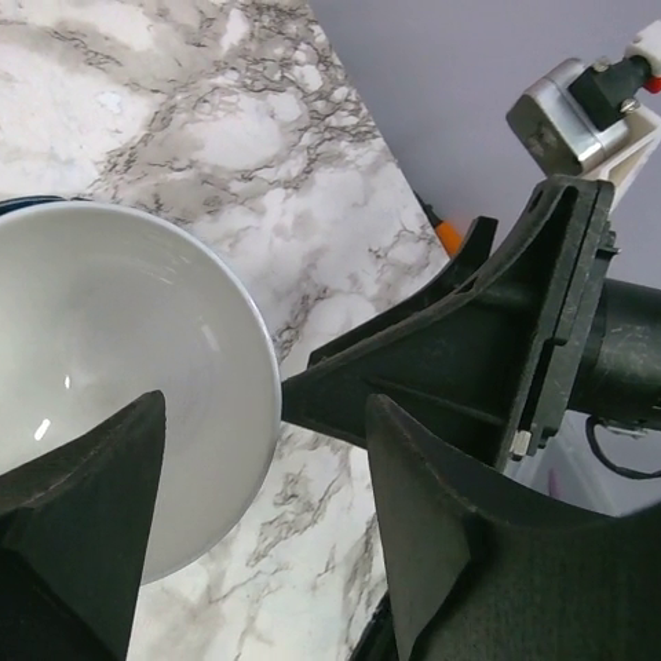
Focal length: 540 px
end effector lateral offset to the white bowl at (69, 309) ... Left by 2.6 inches
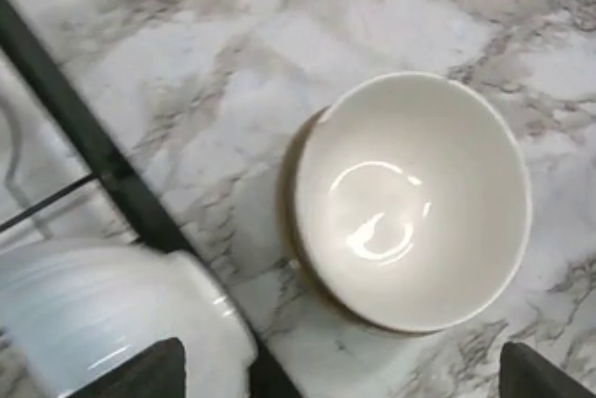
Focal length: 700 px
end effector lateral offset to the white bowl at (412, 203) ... Right by 1.1 inches
